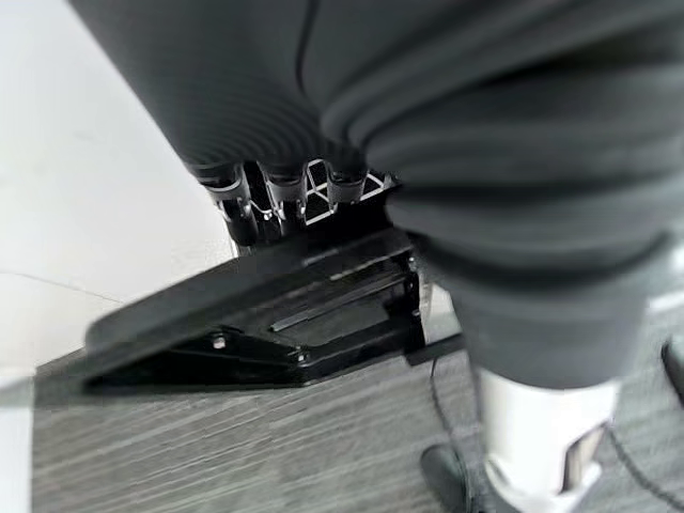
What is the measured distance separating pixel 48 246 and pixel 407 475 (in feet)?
2.319

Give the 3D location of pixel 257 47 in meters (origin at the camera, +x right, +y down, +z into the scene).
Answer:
(-0.015, -0.038, 0.055)

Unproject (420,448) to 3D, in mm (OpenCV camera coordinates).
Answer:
(129, 309, 599)

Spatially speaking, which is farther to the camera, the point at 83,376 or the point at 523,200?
the point at 83,376

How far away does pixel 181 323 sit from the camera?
0.098 metres

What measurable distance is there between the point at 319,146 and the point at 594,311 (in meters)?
0.070

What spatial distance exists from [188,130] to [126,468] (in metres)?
0.894

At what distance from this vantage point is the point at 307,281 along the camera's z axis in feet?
0.332

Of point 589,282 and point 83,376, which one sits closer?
point 589,282

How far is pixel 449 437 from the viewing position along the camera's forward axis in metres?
0.593

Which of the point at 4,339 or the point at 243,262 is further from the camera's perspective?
the point at 4,339

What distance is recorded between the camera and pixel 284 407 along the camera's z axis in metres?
0.667

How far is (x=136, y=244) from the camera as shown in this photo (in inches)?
23.46

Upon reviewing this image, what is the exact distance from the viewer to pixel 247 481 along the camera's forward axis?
652 millimetres

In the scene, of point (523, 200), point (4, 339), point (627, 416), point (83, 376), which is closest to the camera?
point (523, 200)

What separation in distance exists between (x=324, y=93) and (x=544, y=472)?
17.9cm

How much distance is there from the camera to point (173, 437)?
0.707m

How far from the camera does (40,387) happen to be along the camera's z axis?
107 millimetres

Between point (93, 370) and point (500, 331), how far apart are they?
0.370 feet

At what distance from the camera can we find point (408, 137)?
6.2 centimetres

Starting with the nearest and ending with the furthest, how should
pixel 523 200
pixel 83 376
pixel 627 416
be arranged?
pixel 523 200 < pixel 83 376 < pixel 627 416

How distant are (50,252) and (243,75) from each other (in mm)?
666

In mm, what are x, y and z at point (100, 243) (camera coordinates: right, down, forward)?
(-416, -56, 560)
